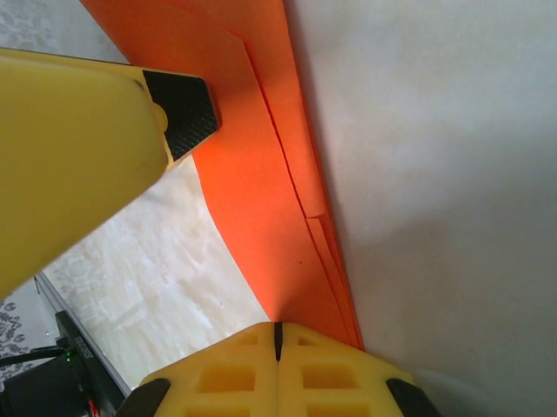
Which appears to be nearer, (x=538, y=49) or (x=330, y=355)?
(x=538, y=49)

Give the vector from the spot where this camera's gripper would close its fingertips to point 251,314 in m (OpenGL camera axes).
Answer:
(-0.009, 0.004, -0.013)

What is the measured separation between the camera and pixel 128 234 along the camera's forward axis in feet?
0.57

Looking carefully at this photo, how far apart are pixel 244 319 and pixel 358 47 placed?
3.31 inches

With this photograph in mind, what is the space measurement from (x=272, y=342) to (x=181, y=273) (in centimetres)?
7.0

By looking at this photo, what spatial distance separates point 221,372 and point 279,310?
2.6 cm

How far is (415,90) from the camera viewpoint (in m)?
0.06

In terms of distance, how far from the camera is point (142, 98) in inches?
1.92

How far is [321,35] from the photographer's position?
0.215 ft

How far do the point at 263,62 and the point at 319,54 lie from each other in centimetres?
1.3

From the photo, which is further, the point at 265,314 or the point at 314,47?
the point at 265,314

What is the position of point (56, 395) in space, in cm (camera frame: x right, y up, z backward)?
(-19.8, -16.4, -30.2)

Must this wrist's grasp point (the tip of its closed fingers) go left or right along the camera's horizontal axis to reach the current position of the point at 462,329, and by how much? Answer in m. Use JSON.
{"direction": "right", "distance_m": 0.031}

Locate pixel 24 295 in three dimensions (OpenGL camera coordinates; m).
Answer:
(-0.420, -0.139, -0.561)

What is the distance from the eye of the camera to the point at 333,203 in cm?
7.3

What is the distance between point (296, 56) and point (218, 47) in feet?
0.07

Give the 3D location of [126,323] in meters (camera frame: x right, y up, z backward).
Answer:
(-0.096, -0.070, -0.214)

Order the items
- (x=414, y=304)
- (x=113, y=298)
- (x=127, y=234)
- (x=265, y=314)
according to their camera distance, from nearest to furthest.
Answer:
(x=414, y=304) < (x=265, y=314) < (x=127, y=234) < (x=113, y=298)

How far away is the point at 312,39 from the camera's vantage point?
0.07m

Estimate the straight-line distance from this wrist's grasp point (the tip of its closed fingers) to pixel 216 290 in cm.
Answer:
3.5

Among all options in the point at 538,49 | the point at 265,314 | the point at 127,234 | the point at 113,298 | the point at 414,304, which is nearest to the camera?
the point at 538,49

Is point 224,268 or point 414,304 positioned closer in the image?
point 414,304

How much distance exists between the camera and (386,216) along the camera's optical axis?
6.4cm

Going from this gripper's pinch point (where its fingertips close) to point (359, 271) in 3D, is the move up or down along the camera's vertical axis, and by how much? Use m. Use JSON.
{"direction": "up", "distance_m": 0.023}

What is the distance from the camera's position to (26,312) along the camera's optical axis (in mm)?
566

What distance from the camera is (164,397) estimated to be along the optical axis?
0.06 m
